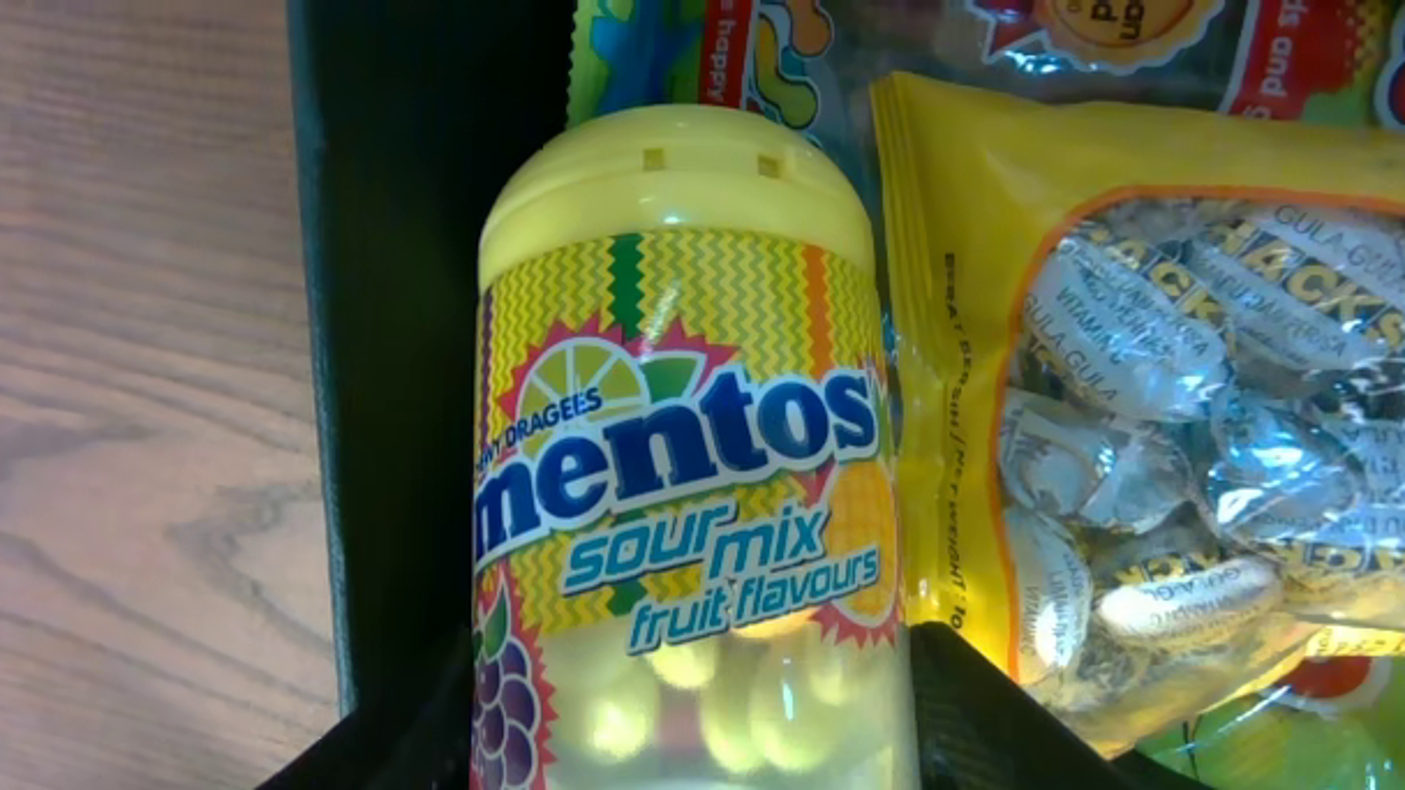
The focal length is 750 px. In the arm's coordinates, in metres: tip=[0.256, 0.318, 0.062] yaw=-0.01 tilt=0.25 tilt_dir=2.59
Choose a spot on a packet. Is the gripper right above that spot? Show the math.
Packet: at (1161, 460)
Spot straight below the gripper: (759, 473)
Gap right in the image: about 0.055 m
Gap up in the image: about 0.031 m
Image right, in the arm's axes = (cos(yaw), sin(yaw)) = (cos(-0.01), sin(-0.01)) = (1.000, -0.010)
Image up, in the arm's axes = (-sin(yaw), cos(yaw)) = (0.010, 1.000)
Move = gap right * image right + gap up * image up = 0.055 * (1.000, -0.010) + 0.031 * (0.010, 1.000) = (0.055, 0.030) m
New position = tip + move = (0.256, 0.318) + (0.055, 0.030) = (0.311, 0.348) m
Length of the move = sqrt(0.055^2 + 0.030^2) = 0.063 m
Lined up (within 0.02 m)? 0.063 >= 0.02, so no
